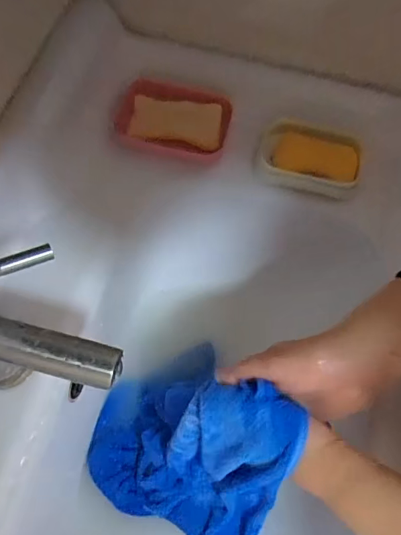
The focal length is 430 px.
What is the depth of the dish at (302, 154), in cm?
49.9
